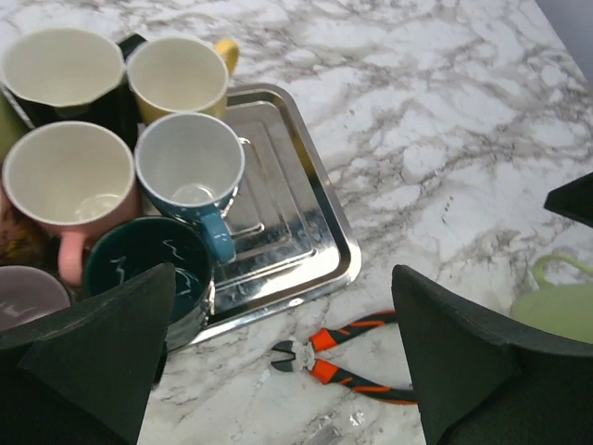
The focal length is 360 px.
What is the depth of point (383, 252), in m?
0.407
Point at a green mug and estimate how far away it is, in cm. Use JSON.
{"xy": [557, 310], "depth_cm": 36.4}
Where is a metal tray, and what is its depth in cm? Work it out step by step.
Position in the image: (297, 247)
Endpoints: (227, 214), (351, 234)
Size in the image = √((351 - 227)² + (234 - 214)²) = 126 px
Real size ≈ 13.4 cm
Distance = focal length · real size / size in the image = 360 · 13.4 / 126 = 38.3 cm
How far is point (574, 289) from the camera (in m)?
0.364
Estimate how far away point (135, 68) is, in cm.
29.8
